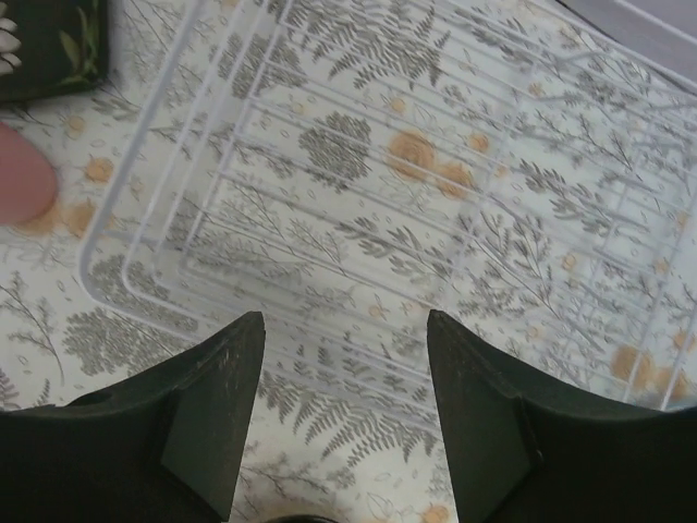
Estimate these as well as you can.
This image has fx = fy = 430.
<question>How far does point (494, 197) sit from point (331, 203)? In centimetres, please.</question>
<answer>13.6 centimetres</answer>
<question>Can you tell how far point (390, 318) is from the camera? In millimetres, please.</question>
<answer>341 millimetres</answer>
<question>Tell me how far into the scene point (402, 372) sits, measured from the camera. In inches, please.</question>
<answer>13.4 inches</answer>
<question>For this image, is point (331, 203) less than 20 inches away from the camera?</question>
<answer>yes</answer>
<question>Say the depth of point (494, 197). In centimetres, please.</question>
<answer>35.3 centimetres</answer>
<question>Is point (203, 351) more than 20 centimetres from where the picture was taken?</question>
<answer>no</answer>
